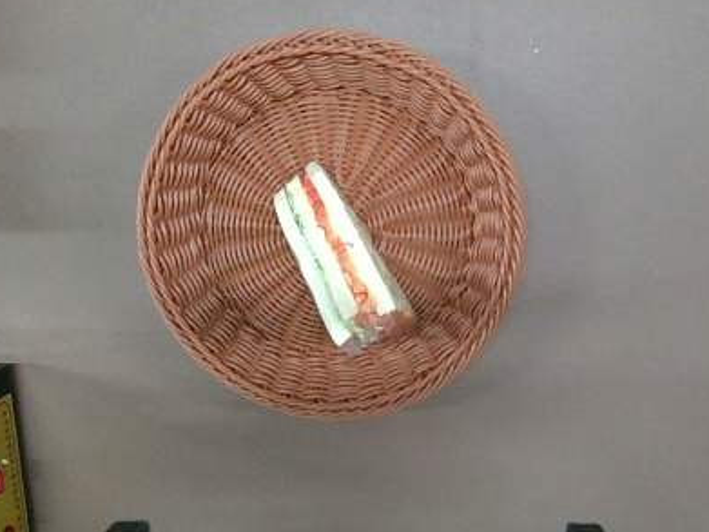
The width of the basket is 11.4 inches.
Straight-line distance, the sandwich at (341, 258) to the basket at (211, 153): 6.0 inches.
